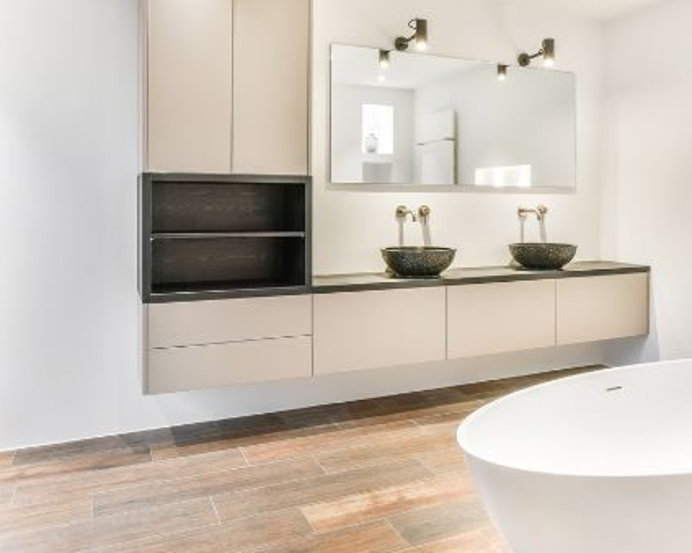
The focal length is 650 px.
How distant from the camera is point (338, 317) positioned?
339 centimetres

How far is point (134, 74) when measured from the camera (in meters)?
3.31

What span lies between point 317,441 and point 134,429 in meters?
0.96

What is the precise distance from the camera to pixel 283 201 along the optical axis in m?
3.58

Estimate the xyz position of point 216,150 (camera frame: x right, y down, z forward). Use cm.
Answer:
(-61, -60, 309)

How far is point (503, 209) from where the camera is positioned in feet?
13.9

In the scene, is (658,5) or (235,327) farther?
(658,5)

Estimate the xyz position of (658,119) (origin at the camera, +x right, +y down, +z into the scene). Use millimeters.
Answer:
(2048, -1023, 3998)

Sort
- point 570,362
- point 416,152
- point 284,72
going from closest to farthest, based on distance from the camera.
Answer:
1. point 284,72
2. point 416,152
3. point 570,362

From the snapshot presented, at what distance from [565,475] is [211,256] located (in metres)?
2.38

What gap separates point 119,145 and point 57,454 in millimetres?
1497

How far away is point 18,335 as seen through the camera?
3273 mm

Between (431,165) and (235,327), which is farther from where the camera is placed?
(431,165)

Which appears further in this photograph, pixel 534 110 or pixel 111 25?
pixel 534 110

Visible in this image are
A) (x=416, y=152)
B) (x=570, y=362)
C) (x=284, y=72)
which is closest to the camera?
(x=284, y=72)

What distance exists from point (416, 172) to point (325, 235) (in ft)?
2.26

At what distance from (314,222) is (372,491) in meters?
1.59

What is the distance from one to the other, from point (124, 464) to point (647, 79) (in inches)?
150

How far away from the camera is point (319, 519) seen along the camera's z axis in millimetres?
2518

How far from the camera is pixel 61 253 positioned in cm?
330

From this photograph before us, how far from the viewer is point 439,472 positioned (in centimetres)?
289

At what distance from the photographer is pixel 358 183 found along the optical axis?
3.77 metres

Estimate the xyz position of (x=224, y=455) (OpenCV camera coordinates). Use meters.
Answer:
(-0.56, 0.82, 3.18)
